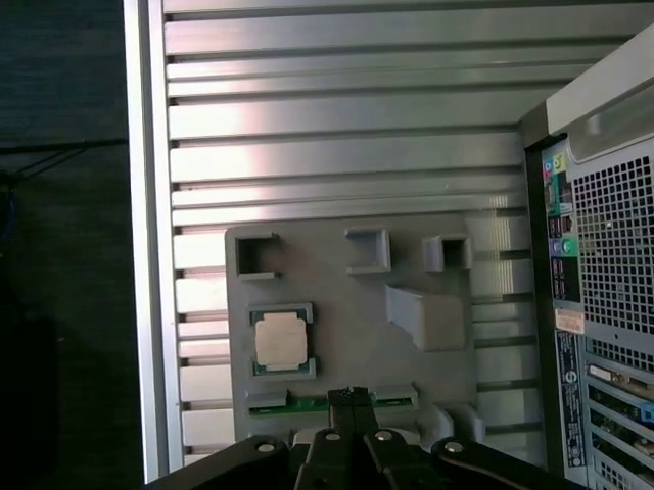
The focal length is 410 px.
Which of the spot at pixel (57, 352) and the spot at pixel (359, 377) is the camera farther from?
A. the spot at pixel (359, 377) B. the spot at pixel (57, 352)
B

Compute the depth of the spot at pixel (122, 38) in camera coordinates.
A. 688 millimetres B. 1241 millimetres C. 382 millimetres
B

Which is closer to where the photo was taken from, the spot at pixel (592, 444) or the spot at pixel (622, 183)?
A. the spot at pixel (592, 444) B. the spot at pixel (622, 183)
B

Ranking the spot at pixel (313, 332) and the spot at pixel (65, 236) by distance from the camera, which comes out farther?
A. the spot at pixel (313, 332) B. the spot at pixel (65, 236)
B

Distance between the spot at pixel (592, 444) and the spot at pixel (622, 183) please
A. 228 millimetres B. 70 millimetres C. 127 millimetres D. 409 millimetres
A

